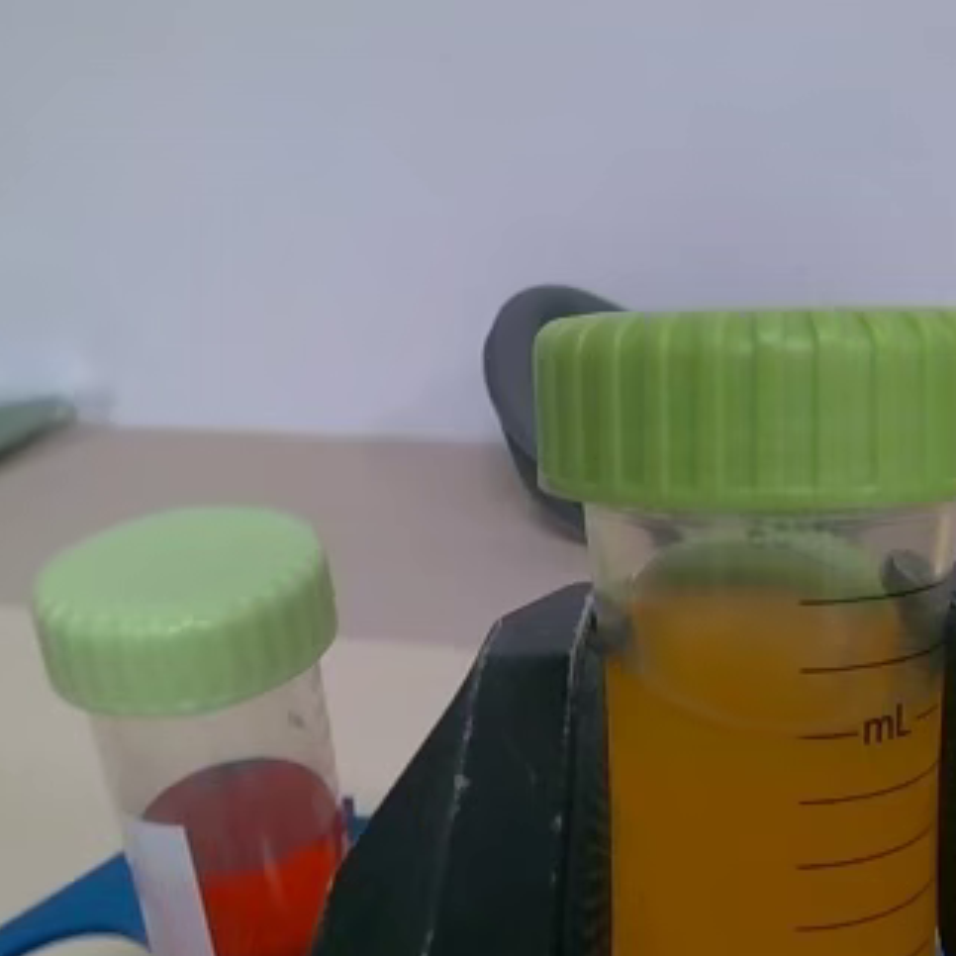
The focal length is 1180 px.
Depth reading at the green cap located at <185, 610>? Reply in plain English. The range from the camera to the green cap located at <185, 610> is 13.6 cm.
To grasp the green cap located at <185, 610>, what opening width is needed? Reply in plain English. The physical width of the green cap located at <185, 610> comes out to 3.5 cm.
